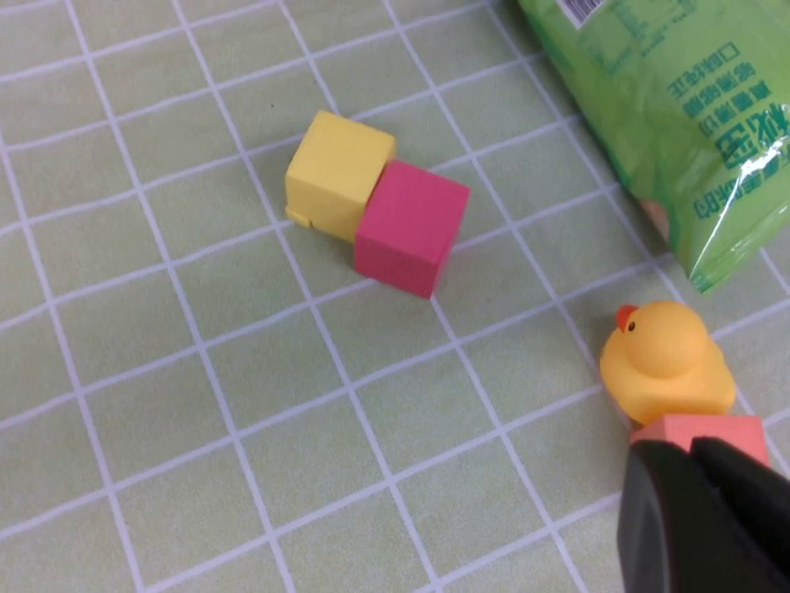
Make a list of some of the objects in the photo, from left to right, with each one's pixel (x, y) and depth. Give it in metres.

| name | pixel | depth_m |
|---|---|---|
| yellow block | [331, 178] | 0.305 |
| yellow rubber duck | [661, 358] | 0.280 |
| green plastic packet | [688, 101] | 0.308 |

